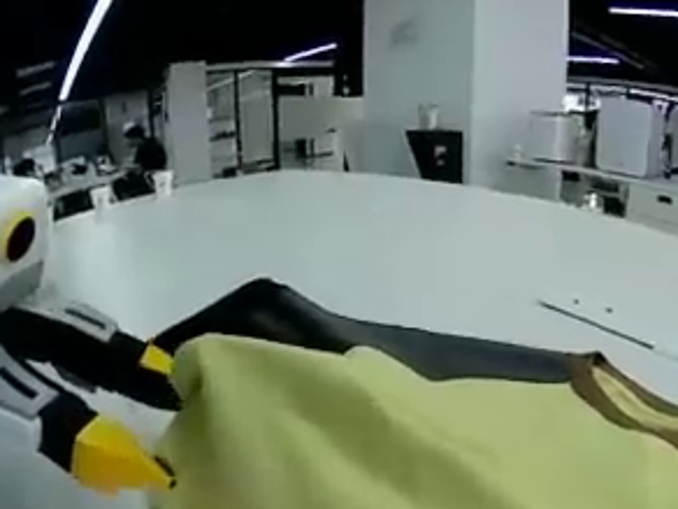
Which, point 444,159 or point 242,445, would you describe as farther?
point 444,159

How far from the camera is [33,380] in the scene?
193 mm

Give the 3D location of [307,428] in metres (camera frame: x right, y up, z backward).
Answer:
(-0.013, -0.066, -0.178)

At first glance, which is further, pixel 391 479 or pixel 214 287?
pixel 214 287

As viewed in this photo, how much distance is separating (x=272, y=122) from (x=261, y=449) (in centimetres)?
692.1

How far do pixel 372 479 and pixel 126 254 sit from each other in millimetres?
768

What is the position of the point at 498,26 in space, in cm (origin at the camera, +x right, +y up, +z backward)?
(89.5, 149.0, -273.3)

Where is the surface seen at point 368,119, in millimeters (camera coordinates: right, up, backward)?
(180, 979, -3434)

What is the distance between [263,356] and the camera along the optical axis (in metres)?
0.20

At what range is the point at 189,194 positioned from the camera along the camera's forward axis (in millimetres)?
1598

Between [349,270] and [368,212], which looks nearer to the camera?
[349,270]

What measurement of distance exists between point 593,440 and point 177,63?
22.449 feet

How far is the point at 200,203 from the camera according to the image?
1.32 metres

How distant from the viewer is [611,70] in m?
5.77

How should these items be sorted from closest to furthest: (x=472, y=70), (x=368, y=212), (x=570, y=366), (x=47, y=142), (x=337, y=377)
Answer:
(x=337, y=377)
(x=570, y=366)
(x=368, y=212)
(x=472, y=70)
(x=47, y=142)

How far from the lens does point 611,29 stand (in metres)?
5.04

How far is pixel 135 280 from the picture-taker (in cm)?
64.3

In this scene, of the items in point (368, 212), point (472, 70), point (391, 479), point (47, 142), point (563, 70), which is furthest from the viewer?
point (47, 142)

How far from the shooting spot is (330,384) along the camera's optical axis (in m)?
0.18

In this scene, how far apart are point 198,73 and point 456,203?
601.2cm

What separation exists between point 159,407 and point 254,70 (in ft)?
22.44

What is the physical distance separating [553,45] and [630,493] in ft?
11.56

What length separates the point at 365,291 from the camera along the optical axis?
51.1 centimetres
